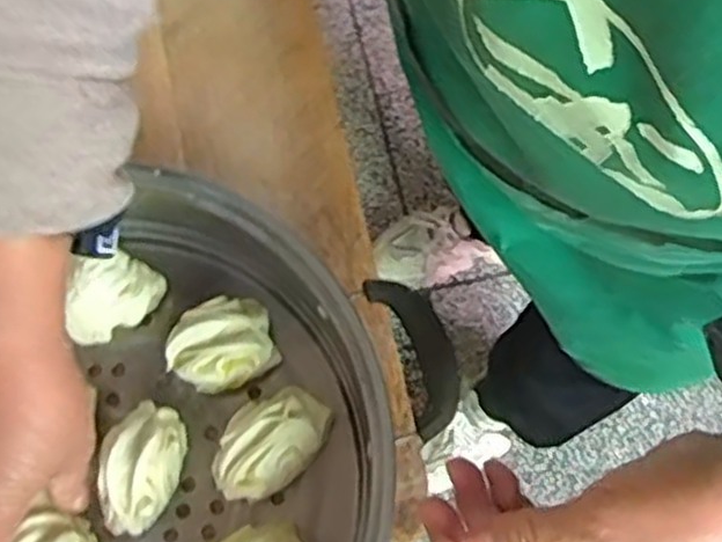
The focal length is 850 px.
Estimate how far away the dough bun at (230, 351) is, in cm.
47.5
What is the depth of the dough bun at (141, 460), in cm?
44.9
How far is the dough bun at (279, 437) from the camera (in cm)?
45.4
